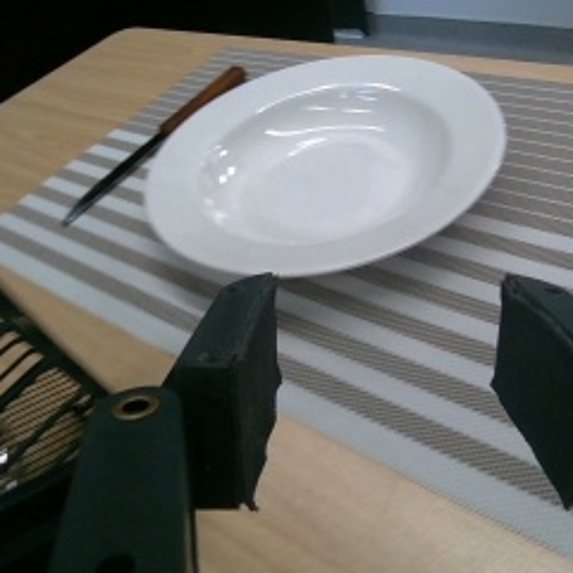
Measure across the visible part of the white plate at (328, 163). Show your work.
Real size: about 20.7 cm
Edge pixels: (146, 215), (502, 116)
Apparent size = sqrt((502 - 146)^2 + (215 - 116)^2) = 370 px
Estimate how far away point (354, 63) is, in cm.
36.6
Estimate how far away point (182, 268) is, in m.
0.308
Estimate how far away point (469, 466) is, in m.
0.201
